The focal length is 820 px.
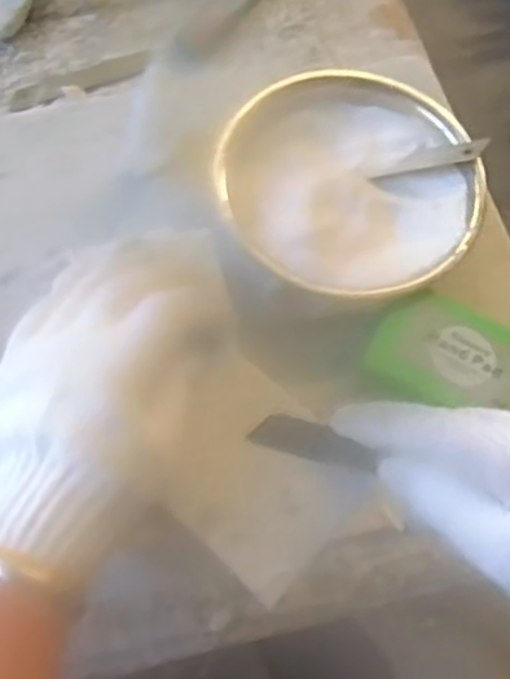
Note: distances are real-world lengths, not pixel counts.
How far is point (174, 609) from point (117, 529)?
0.359ft

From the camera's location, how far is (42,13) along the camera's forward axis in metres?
0.557

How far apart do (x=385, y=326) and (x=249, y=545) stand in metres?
0.144

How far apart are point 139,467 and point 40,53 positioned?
333mm

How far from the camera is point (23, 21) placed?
0.546 m

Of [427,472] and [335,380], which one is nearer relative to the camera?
[427,472]

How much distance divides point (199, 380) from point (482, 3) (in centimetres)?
145.6

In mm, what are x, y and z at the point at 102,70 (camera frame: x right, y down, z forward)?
(-102, -182, 541)

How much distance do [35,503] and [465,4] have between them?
4.994 ft

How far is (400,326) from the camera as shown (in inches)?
17.46

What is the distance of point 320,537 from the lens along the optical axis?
374mm

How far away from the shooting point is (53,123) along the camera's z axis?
0.519 meters

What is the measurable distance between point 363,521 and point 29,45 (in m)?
0.378

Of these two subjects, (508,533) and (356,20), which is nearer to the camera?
(508,533)

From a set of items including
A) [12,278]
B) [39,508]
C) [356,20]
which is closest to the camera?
[39,508]

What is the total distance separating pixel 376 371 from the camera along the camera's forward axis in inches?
17.42

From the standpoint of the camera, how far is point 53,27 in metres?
0.557

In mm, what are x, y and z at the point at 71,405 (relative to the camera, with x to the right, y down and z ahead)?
(-75, 27, 336)

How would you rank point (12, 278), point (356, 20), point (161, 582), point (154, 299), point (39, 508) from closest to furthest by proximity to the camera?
point (39, 508), point (154, 299), point (161, 582), point (12, 278), point (356, 20)

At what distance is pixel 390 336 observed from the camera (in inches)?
17.48

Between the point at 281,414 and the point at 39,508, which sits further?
the point at 281,414

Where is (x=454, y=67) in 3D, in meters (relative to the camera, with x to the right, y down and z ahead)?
(0.368, -0.502, 1.528)

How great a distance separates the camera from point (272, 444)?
0.375 m
